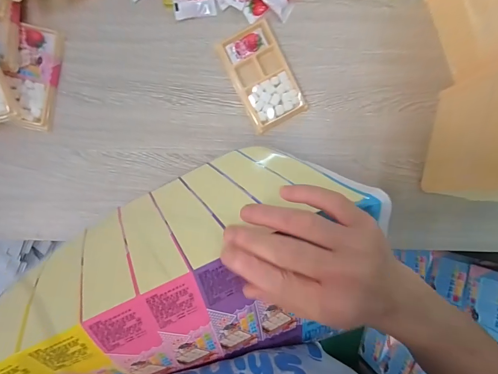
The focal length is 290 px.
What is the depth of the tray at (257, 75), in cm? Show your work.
Edges: (239, 32), (284, 120)
Actual size ~ 13.6 cm
Apparent size = sqrt((284 - 239)**2 + (120 - 32)**2) = 99 px
Depth = focal length * actual size / apparent size = 290 * 13.6 / 99 = 39.8 cm
